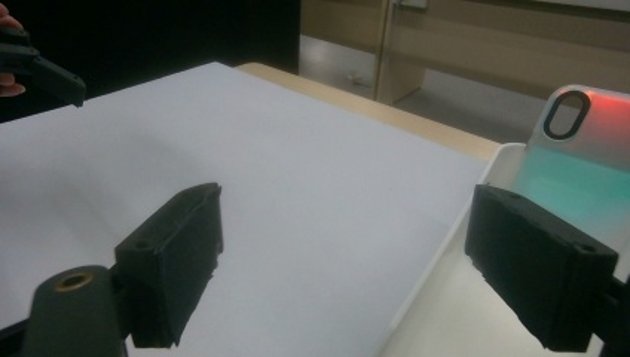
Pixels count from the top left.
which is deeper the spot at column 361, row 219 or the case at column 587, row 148 spot at column 361, row 219
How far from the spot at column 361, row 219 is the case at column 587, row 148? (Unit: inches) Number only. 7.0
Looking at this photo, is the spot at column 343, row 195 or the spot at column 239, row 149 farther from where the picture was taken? spot at column 239, row 149
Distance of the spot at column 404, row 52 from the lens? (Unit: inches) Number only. 65.5
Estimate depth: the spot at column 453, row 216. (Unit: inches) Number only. 12.5
